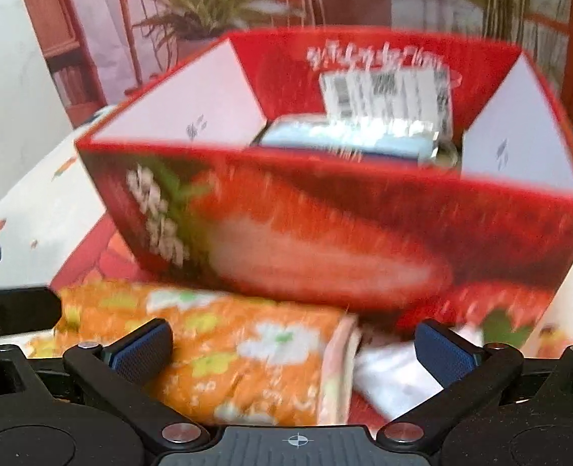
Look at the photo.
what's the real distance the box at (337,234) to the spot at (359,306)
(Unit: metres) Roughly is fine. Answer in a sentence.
The Euclidean distance from the box at (337,234) to the spot at (359,306) measures 0.06 meters.

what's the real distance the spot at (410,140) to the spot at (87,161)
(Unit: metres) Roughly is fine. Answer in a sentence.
The Euclidean distance from the spot at (410,140) to the spot at (87,161) measures 0.29 meters.

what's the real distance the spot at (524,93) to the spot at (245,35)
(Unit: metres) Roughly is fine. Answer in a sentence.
The Euclidean distance from the spot at (524,93) to the spot at (245,35) measures 0.28 meters.

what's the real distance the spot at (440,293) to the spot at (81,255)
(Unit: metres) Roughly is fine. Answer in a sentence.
The Euclidean distance from the spot at (440,293) to the spot at (81,255) measures 0.33 meters.

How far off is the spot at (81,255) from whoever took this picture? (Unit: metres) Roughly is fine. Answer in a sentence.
The estimated depth of the spot at (81,255) from the camera is 0.34 meters.

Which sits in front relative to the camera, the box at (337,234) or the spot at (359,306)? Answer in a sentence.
Between the spot at (359,306) and the box at (337,234), the nearer to the camera turns out to be the box at (337,234).

